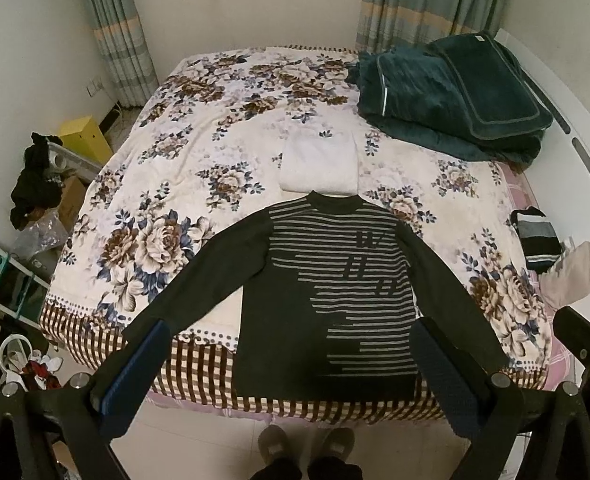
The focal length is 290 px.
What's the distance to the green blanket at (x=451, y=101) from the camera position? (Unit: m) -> In camera coordinates, the green blanket at (x=451, y=101) has a depth of 0.922 m.
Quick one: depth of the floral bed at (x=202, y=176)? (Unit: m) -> Along the camera's viewing axis, the floral bed at (x=202, y=176) is 0.925 m out.
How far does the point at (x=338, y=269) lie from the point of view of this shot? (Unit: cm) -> Looking through the camera, the point at (x=338, y=269) is about 76.9 cm away.
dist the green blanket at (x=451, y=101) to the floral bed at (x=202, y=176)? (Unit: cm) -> A straight line from the green blanket at (x=451, y=101) to the floral bed at (x=202, y=176) would be 98.8 cm long.
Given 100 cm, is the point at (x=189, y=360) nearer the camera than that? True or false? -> True.
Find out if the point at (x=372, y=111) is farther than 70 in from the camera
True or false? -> False.
